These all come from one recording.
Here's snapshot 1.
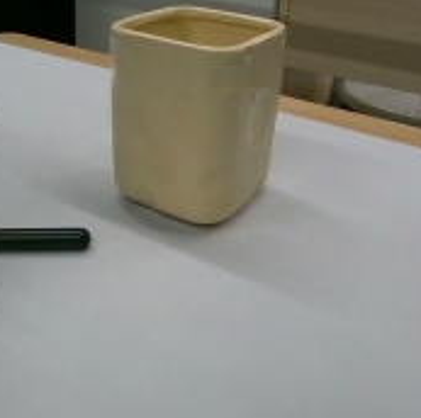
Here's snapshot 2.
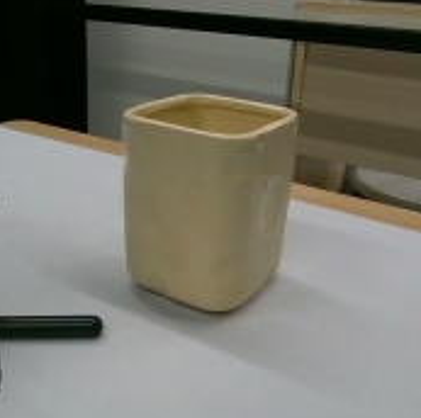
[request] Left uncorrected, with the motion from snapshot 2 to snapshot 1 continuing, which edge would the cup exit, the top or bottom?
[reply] Top
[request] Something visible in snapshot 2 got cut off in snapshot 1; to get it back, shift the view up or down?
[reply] Up
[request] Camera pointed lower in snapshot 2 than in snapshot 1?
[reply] No
